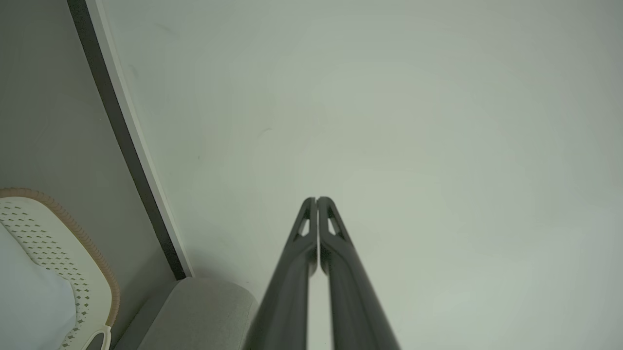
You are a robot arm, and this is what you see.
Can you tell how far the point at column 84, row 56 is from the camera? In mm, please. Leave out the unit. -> 485
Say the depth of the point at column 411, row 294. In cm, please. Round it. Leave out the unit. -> 85
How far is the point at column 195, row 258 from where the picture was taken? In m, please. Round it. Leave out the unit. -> 0.80
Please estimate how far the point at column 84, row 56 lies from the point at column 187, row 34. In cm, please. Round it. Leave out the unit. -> 24
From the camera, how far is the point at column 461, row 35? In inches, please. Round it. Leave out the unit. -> 18
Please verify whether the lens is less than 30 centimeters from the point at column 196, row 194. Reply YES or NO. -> NO
